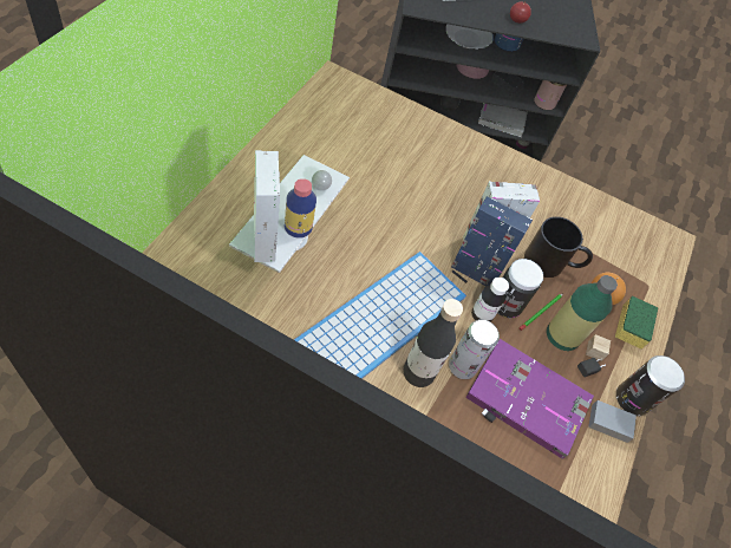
[request] what is distance of the box at pixel (x=490, y=241) to the camera
[reply] 1.20 meters
[request] Tell me the distance from the viewpoint to the bottle at pixel (x=581, y=313).
[reply] 1.14 meters
[request] distance from camera to the can at pixel (x=474, y=348)?
[reply] 1.08 meters
[request] Find the depth of the surface at (x=430, y=276).
[reply] 1.27 meters
[request] The surface at (x=687, y=366) is how far from the camera?
[reply] 2.15 meters
